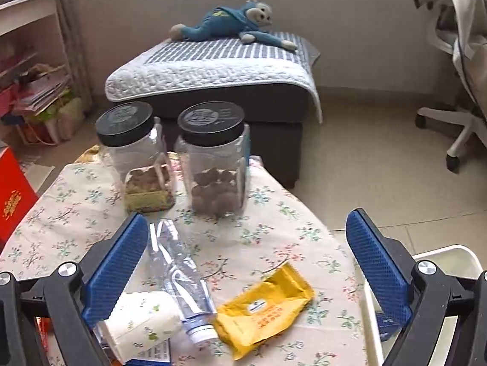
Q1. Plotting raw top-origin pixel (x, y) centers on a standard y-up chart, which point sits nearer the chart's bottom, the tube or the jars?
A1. the jars

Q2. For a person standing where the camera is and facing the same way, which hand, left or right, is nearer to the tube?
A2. left

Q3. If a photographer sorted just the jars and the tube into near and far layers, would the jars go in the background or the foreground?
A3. the background

